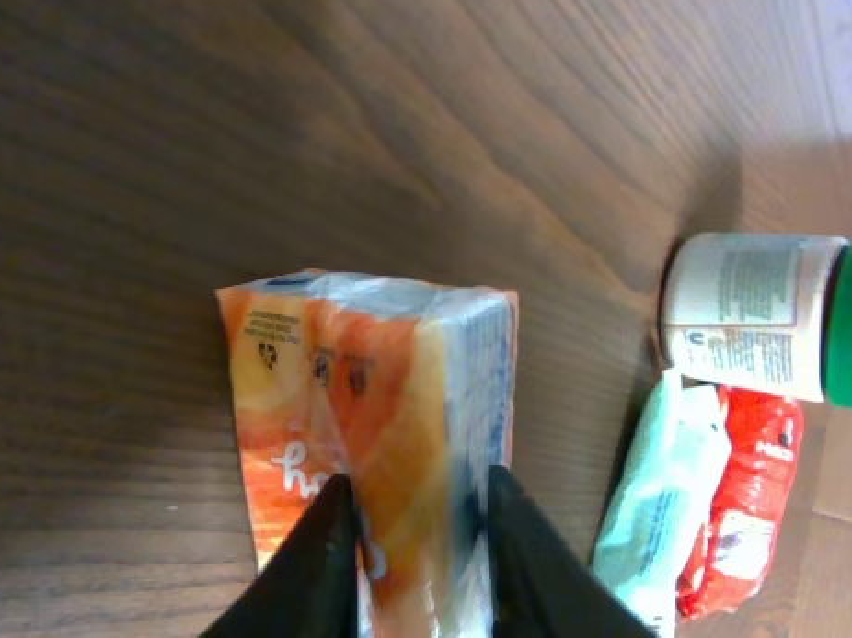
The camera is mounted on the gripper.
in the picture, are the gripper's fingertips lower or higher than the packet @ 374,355 Lower
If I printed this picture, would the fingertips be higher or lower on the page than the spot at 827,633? Higher
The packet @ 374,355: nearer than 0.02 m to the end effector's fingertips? No
